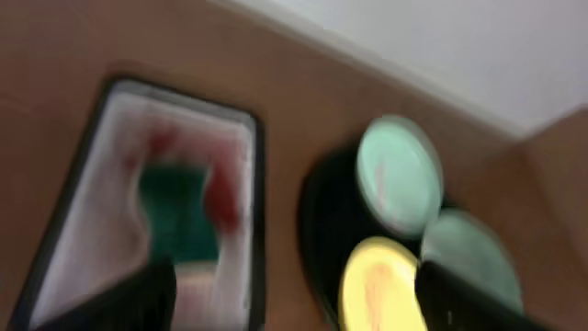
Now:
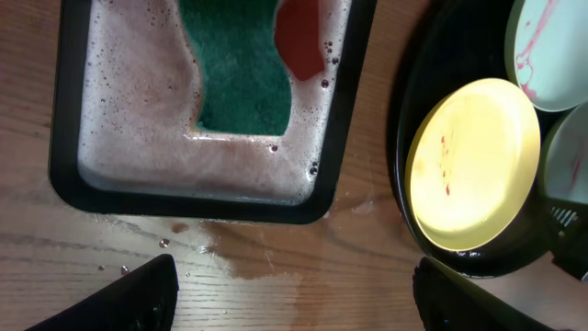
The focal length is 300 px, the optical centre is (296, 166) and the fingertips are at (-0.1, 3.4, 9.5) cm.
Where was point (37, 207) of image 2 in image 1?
out of view
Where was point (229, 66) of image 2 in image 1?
[170, 225]
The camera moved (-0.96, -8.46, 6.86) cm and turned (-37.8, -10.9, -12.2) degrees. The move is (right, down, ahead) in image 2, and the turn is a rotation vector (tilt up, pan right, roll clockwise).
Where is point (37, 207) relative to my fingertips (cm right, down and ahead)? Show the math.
Match in image 1: out of view, so can't triangulate
Depth: about 20.4 cm
Right of the camera: about -17.9 cm
Down from the camera: about 2.8 cm
From the fingertips = (right, down, depth) - fingertips = (-17.9, 2.8, 20.4) - (-0.1, 3.4, 9.5) = (-17.8, -0.6, 10.9) cm
Between the fingers? no
